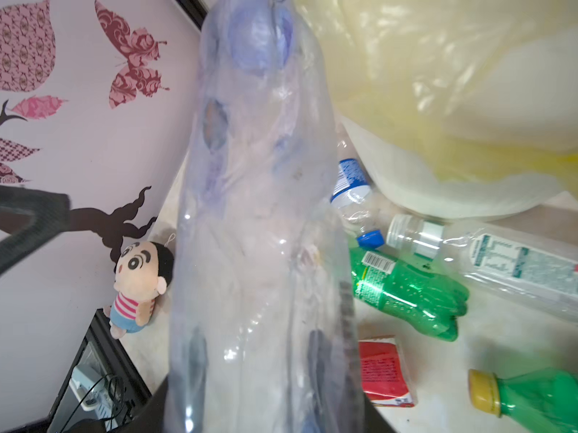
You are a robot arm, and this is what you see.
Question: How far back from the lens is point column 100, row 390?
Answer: around 47.6 centimetres

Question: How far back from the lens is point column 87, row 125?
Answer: around 43.9 centimetres

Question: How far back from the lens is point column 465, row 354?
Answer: around 29.0 centimetres

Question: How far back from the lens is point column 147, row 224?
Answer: around 61.7 centimetres

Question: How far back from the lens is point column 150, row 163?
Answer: around 57.1 centimetres

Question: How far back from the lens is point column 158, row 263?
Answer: around 43.8 centimetres

